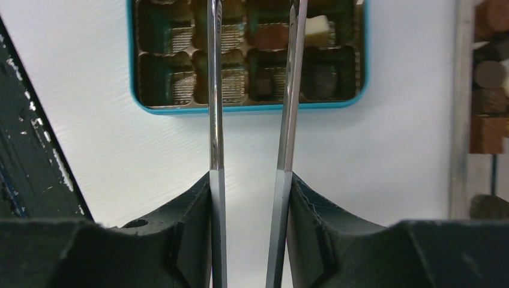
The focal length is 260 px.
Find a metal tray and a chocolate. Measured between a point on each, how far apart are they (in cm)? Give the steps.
Metal tray: pixel (168, 21), depth ≈ 23.1 cm
Chocolate: pixel (490, 73), depth ≈ 22.4 cm
Difference across the image ≈ 28.6 cm
Depth difference = 23.1 - 22.4 = 0.7 cm
Straight-line distance = √(difference across the image² + depth difference²) = √(28.6² + 0.7²) = 28.6 cm
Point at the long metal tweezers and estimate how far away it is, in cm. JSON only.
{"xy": [296, 62], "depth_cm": 11.7}
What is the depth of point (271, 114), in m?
0.252
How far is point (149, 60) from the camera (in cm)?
21.2
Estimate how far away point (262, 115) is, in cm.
25.2
